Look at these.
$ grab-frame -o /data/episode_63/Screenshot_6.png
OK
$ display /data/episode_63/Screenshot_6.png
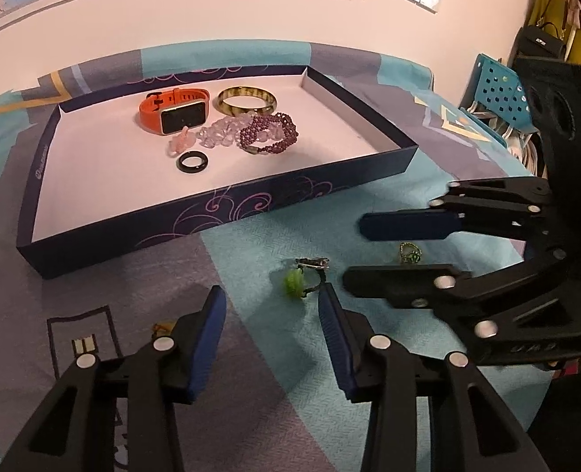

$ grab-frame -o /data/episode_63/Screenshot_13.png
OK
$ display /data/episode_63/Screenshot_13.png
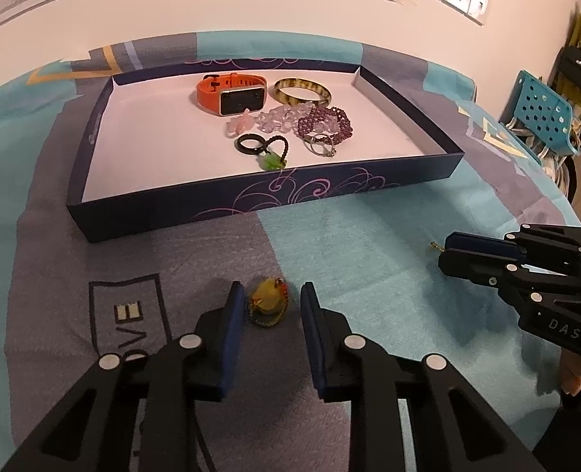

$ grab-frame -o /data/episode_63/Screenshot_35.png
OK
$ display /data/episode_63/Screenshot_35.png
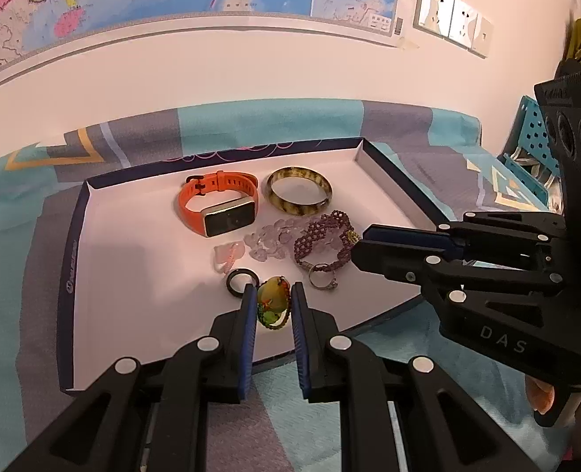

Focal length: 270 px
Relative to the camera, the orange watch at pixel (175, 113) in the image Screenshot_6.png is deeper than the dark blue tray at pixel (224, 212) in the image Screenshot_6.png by 41 millimeters.
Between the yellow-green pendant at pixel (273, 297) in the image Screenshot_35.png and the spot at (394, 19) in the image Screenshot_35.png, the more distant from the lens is the spot at (394, 19) in the image Screenshot_35.png.
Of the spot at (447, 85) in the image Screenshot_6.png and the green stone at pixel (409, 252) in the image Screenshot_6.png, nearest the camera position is the green stone at pixel (409, 252) in the image Screenshot_6.png.
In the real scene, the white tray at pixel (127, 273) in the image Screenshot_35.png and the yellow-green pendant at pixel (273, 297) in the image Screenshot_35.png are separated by 118 millimeters, point to point.
